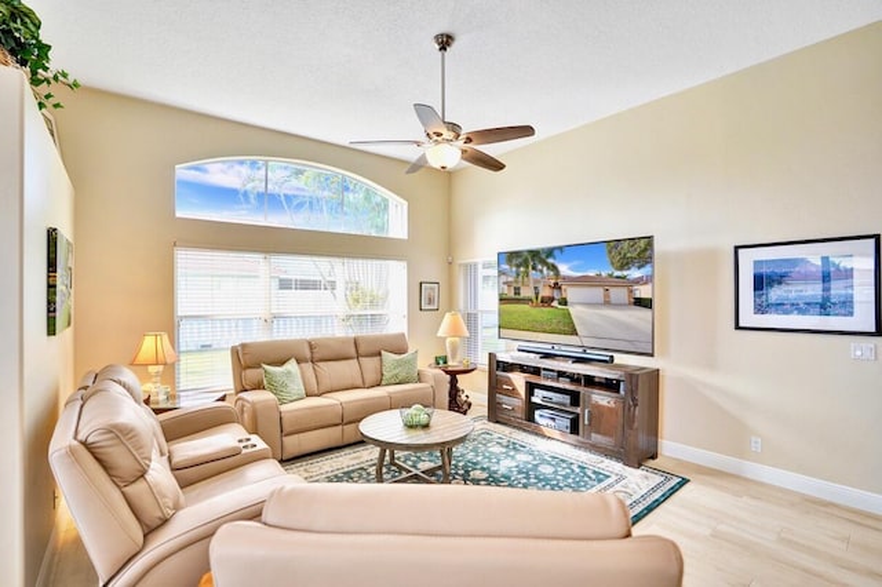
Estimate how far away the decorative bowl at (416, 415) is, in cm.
327.9
